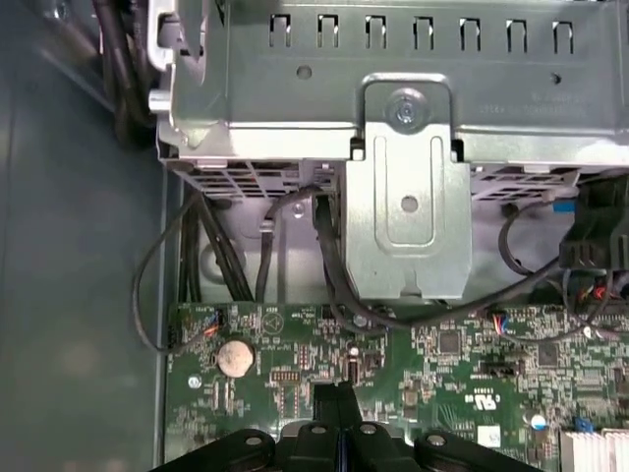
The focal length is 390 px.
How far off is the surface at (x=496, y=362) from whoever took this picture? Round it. 22 cm
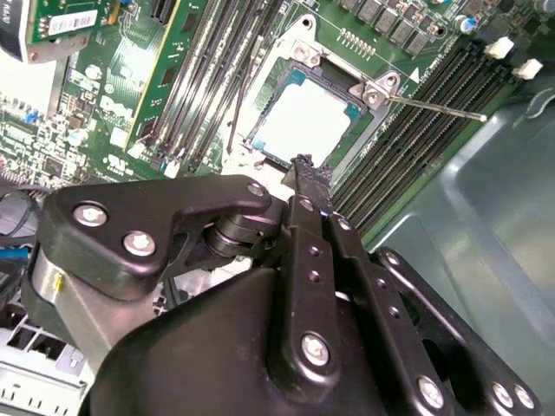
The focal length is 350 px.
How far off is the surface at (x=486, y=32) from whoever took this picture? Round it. 16 cm
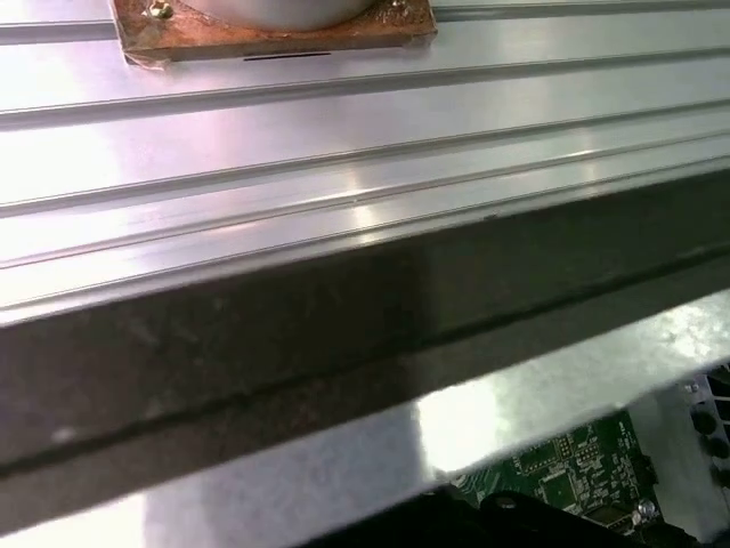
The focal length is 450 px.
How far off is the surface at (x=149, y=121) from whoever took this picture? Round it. 20 cm
